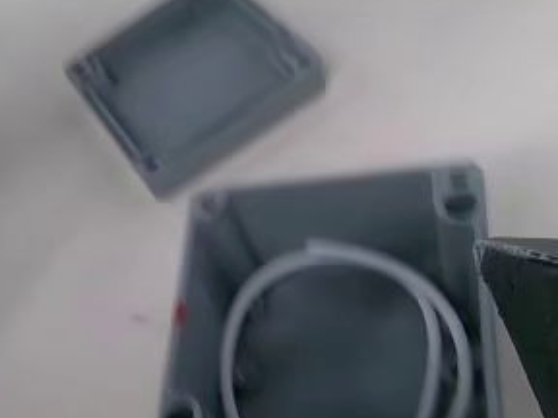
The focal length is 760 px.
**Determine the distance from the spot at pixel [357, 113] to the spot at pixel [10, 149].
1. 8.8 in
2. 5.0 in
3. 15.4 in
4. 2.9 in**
2

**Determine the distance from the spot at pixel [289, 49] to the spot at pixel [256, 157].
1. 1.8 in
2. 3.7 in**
1

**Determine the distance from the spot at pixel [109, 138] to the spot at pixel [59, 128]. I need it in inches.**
0.9 in

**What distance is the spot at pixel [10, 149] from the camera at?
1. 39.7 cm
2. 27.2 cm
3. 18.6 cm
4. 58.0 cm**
2

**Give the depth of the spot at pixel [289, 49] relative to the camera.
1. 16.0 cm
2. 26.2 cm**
2

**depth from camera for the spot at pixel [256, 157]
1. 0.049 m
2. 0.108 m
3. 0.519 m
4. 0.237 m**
4

